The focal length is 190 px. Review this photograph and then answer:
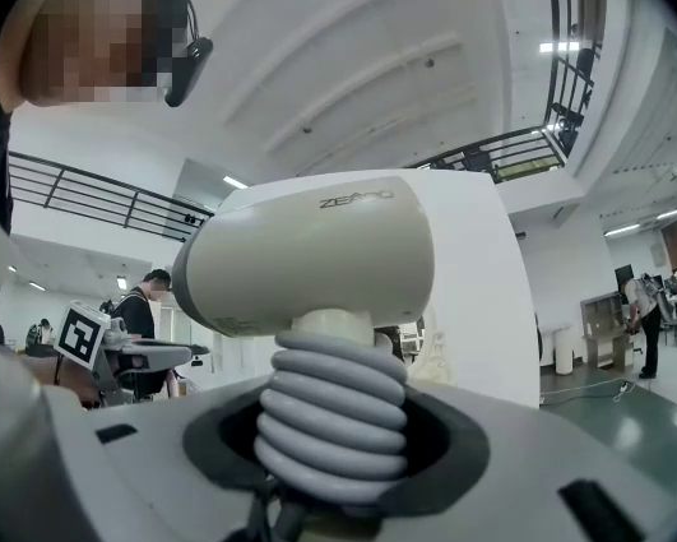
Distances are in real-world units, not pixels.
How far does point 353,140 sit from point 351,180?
4.319 meters

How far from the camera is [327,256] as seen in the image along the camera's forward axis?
0.276 feet

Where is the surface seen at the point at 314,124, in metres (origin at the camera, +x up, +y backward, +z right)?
(3.744, -4.245, -0.598)

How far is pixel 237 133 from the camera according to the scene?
3859mm

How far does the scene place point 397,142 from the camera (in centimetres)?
482.7

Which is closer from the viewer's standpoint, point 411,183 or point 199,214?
point 411,183

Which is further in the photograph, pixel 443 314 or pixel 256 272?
pixel 443 314

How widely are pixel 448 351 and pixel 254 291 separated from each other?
110.1 cm

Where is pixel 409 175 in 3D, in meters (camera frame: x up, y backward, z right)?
(0.677, -1.244, 0.502)

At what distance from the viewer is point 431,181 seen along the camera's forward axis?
3.760ft

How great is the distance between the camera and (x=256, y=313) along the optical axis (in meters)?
0.094

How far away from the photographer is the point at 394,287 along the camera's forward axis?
0.086 metres

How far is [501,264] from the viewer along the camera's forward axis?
2.767 feet

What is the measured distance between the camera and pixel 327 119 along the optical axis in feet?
13.640

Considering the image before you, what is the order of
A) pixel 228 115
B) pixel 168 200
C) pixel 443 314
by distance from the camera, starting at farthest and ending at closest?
1. pixel 228 115
2. pixel 168 200
3. pixel 443 314

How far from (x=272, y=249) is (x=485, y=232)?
3.953 feet

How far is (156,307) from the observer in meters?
2.229

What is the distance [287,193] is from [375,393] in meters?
2.220

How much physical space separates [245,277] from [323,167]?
6.380 meters

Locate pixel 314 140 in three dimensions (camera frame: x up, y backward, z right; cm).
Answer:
(356.4, -471.1, -64.5)

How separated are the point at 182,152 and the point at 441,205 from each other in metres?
5.093

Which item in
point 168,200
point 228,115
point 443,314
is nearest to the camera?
point 443,314

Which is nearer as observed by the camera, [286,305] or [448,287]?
[286,305]
